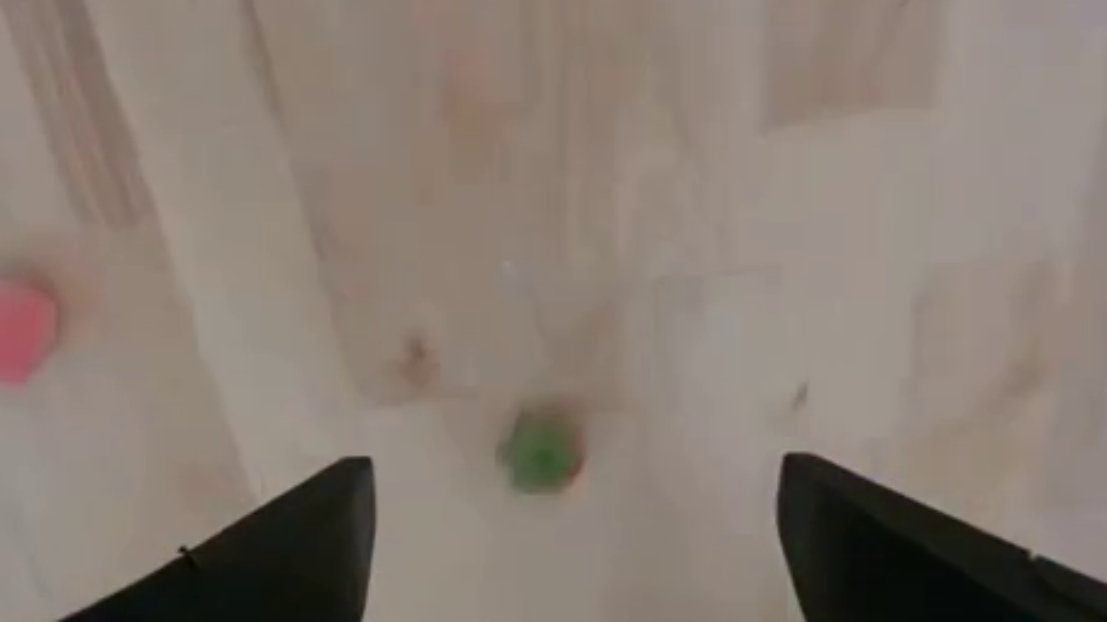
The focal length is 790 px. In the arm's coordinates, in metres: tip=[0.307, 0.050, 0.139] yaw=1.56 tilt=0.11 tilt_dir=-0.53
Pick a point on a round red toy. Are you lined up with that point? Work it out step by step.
Round red toy: at (3, 315)
Where the gripper would land: (561, 201)
Offset right in the image ≈ -0.177 m
Offset up in the image ≈ -0.035 m
Image right, in the arm's axes = (cos(yaw), sin(yaw)) = (cos(1.56), sin(1.56)) = (0.011, 1.000)
Image up, in the arm's axes = (-sin(yaw), cos(yaw)) = (-1.000, 0.011)
Move = offset right · image right + offset up · image up = -0.177 · (0.011, 1.000) + (-0.035) · (-1.000, 0.011) = (0.033, -0.177) m
Goal = tip + move = (0.307, 0.050) + (0.033, -0.177) = (0.340, -0.127) m
Length of the move = √(0.033² + (-0.177)²) = 0.180 m
Lined up (within 0.02 m)? 0.180 ≥ 0.02, so no
